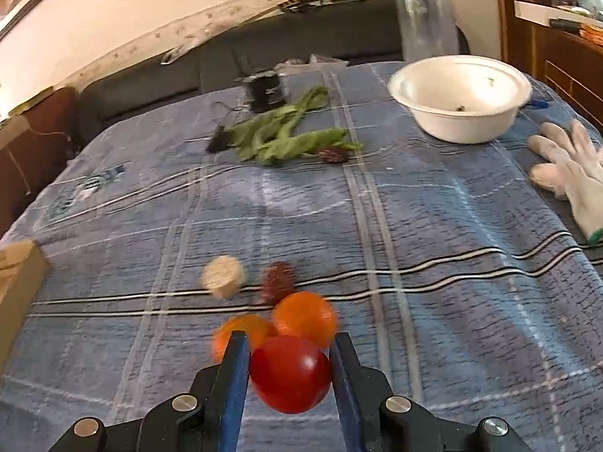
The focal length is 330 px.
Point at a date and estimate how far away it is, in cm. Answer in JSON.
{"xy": [278, 281], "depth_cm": 19.6}
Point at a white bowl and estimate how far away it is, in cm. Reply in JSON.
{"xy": [461, 96], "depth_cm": 30.6}
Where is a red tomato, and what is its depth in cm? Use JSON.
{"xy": [290, 373], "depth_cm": 10.8}
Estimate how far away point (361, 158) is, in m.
0.294
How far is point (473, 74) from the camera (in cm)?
29.0
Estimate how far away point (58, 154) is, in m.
1.384
